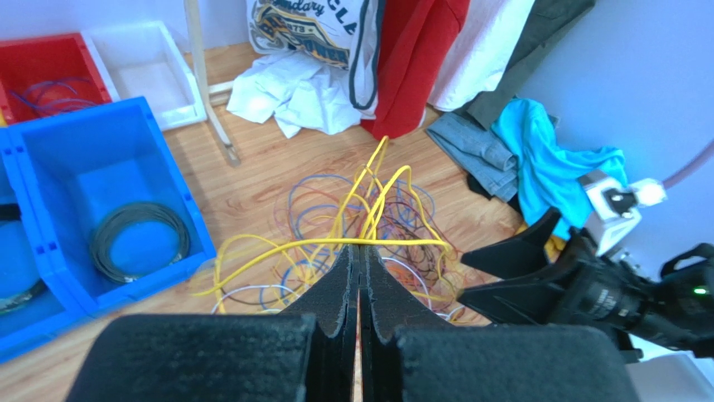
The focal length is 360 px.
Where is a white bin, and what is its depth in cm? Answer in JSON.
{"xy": [142, 66], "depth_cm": 64.3}
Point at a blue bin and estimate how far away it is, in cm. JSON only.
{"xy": [97, 165], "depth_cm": 53.2}
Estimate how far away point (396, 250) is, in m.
0.607
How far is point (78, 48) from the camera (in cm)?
56.2
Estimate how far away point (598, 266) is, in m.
0.304
